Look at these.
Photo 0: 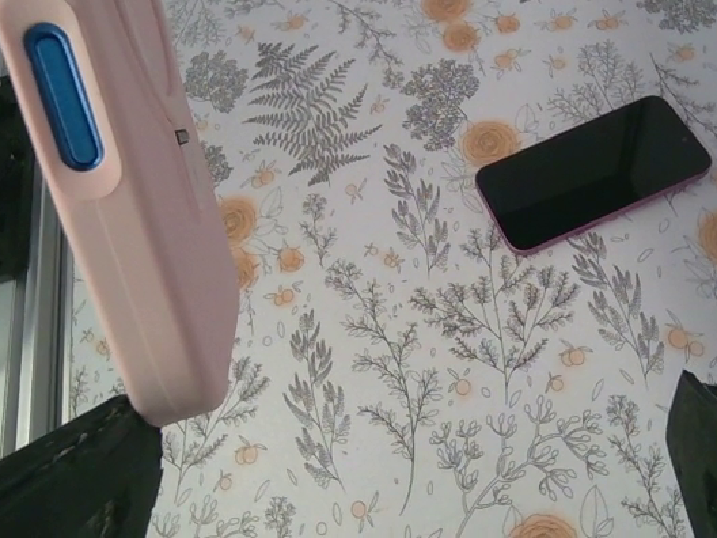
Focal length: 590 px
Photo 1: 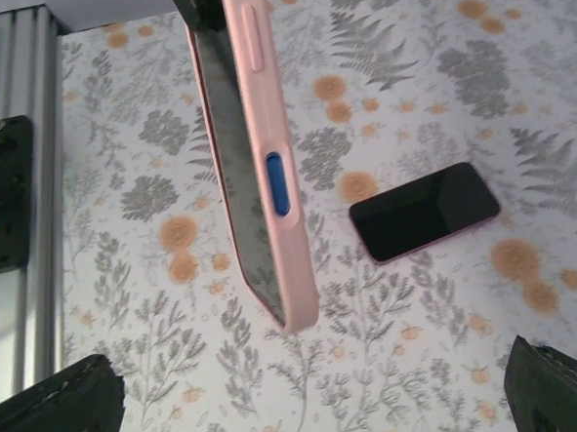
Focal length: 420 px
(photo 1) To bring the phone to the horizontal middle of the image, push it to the left.
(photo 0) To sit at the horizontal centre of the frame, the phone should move left.
